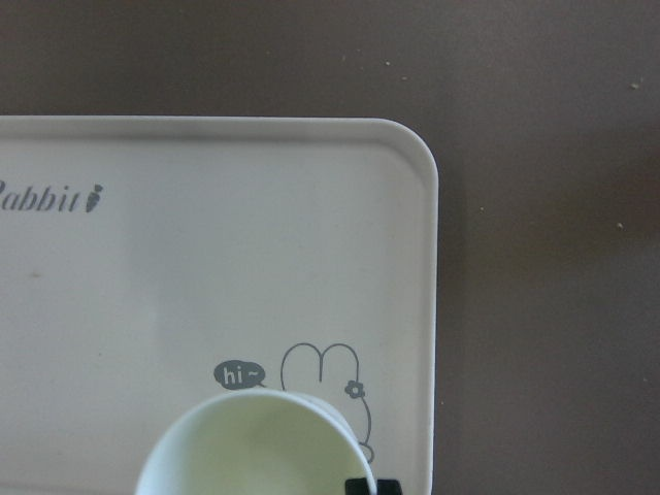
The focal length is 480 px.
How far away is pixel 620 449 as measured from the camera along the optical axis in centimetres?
24.4

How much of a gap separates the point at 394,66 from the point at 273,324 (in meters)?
0.160

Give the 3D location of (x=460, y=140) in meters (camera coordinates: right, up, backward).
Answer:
(0.071, 0.058, -0.263)

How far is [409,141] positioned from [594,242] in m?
0.112

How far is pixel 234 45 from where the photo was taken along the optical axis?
278 mm

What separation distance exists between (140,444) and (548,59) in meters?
0.309

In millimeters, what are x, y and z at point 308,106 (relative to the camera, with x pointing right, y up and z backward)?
(-13, 79, -271)

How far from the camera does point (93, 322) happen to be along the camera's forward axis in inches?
10.66

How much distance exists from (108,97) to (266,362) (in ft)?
0.593

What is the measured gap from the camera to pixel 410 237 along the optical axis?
0.259 meters

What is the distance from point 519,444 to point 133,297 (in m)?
0.224

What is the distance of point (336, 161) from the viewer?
0.266 meters

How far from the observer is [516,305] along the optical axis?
254 millimetres

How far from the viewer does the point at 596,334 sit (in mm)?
249

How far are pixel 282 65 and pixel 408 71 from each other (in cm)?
7.3

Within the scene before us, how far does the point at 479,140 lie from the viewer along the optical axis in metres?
0.262

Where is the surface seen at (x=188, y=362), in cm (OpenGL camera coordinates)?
(-7.9, -6.5, -26.5)

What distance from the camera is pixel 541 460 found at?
24.7cm
